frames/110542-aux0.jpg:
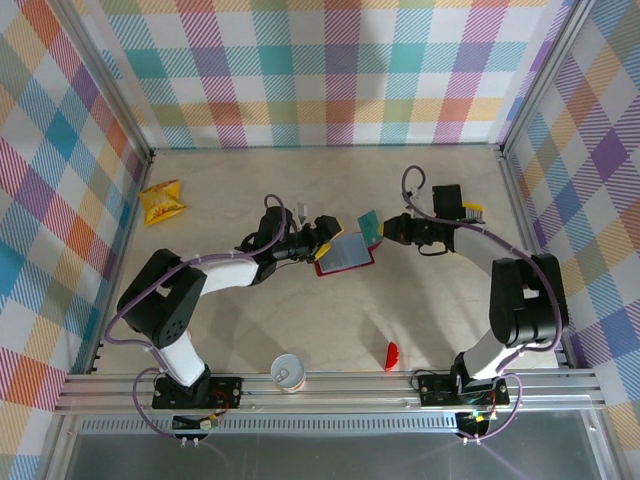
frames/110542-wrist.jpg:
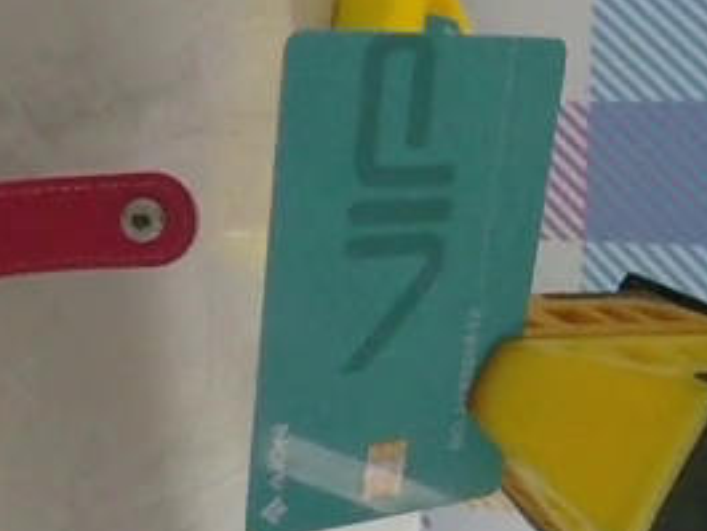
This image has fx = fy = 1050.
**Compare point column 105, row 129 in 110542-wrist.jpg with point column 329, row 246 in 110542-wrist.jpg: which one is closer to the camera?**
point column 329, row 246 in 110542-wrist.jpg

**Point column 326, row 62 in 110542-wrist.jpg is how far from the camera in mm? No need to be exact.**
156

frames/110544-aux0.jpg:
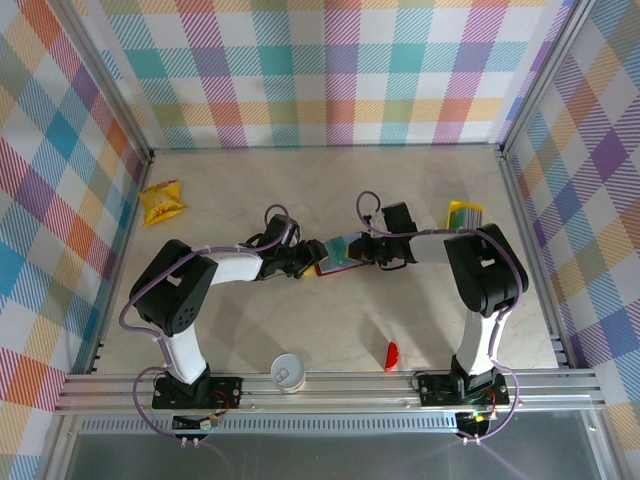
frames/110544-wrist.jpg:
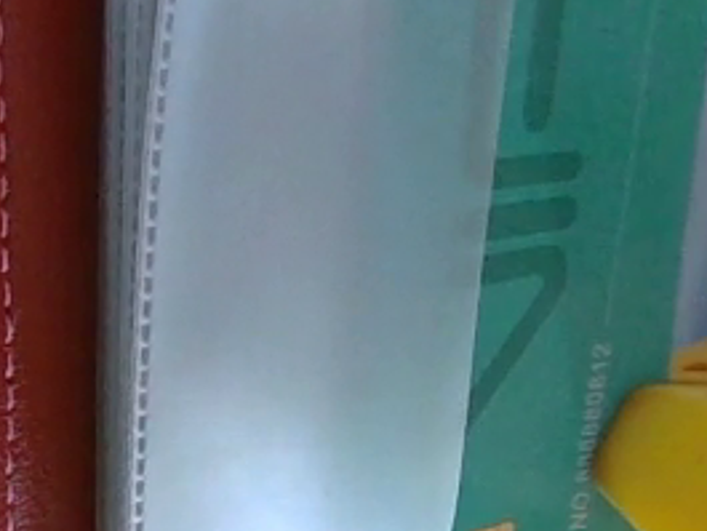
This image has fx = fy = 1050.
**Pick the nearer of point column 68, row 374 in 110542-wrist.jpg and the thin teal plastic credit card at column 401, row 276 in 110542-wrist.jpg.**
thin teal plastic credit card at column 401, row 276 in 110542-wrist.jpg

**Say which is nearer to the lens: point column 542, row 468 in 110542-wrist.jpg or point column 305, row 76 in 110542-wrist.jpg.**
point column 305, row 76 in 110542-wrist.jpg

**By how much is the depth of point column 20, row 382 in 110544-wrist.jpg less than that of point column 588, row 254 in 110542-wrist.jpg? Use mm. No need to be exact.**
601

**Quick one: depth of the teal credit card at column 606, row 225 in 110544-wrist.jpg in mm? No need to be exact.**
135

